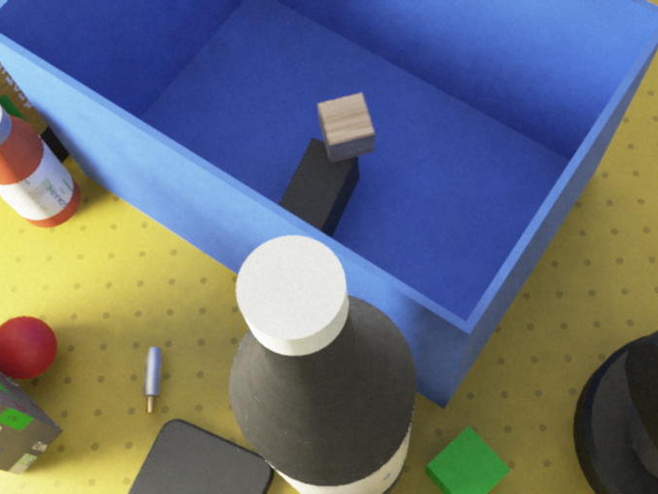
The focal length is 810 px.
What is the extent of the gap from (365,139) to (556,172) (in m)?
0.145

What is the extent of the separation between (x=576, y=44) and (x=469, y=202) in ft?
0.443

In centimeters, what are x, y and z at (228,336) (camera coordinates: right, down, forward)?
(-6.6, 5.9, 53.1)

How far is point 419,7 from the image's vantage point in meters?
0.521

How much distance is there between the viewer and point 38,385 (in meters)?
0.528

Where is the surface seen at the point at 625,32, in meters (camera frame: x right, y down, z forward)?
(0.159, -0.115, 0.427)

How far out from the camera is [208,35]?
613mm

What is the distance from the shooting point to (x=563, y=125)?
530 mm

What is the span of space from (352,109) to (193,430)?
22.3 centimetres

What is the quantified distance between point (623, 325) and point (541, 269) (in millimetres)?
63

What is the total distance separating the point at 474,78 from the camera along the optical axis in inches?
21.62

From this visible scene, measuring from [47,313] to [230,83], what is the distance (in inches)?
8.21

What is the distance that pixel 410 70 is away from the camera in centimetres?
59.0

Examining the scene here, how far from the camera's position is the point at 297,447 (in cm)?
30.0

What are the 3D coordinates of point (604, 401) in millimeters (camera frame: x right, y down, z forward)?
(160, 90, 464)

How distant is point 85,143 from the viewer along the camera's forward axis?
0.497m

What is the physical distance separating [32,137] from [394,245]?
0.239m

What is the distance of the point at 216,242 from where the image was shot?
50.3 centimetres
